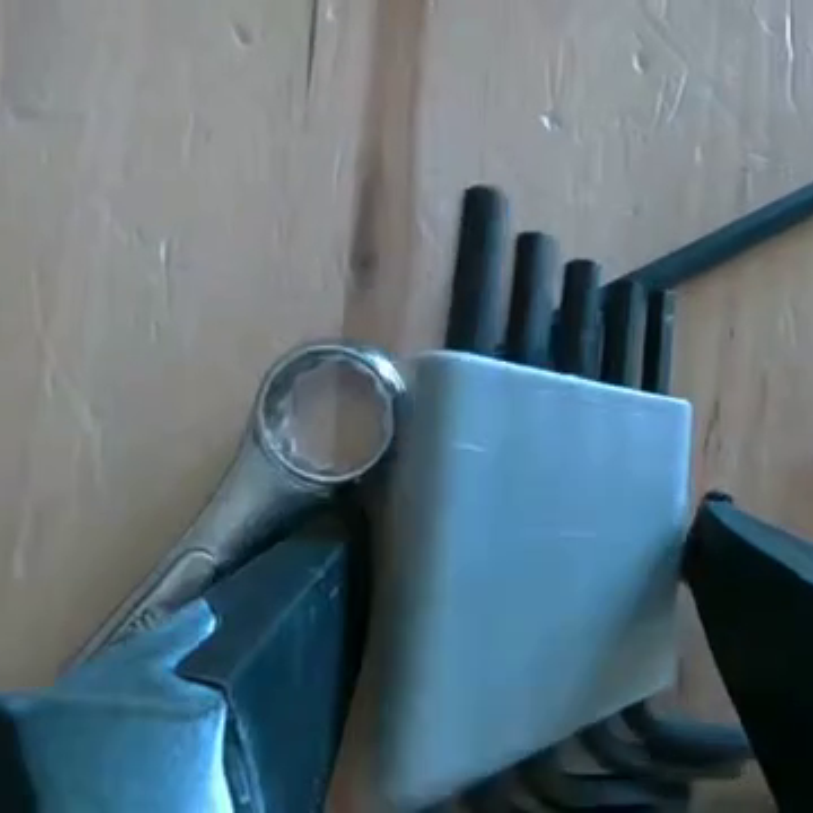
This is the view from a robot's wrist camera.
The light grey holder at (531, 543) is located 20 millimeters from the end effector's fingertips.
